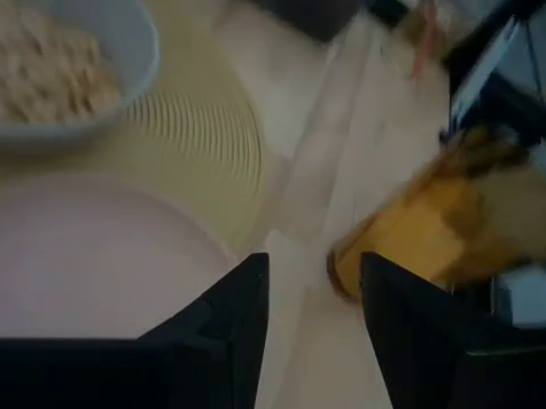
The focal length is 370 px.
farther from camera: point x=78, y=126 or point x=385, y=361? It's point x=78, y=126.
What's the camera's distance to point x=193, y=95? The depth is 34.8 cm.
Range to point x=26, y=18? It's about 25.5 cm away.
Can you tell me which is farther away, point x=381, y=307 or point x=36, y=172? The more distant is point x=36, y=172.
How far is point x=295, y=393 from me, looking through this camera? Around 26.5 cm.
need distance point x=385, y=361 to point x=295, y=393 It's about 20.6 cm.
